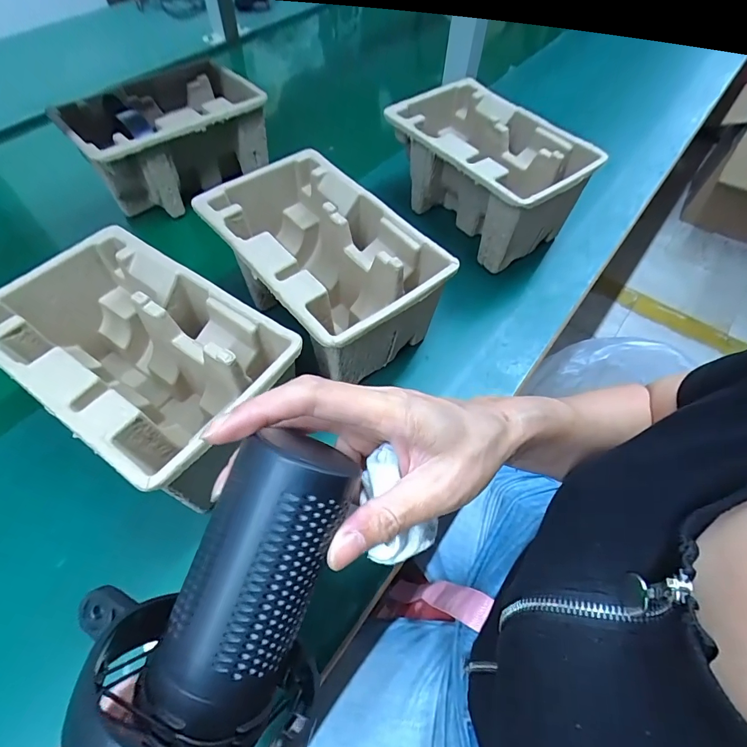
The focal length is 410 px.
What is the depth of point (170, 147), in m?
0.47
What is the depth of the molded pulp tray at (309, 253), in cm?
42.1
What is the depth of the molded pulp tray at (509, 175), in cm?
51.6
